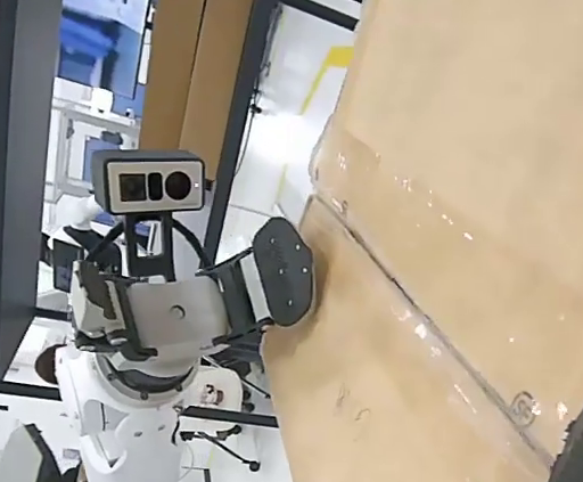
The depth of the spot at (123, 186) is 14.3 in.
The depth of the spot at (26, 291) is 40.1 in.
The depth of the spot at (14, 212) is 36.2 in.
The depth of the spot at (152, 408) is 16.8 in.
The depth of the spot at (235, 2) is 33.3 in.
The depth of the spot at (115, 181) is 14.2 in.
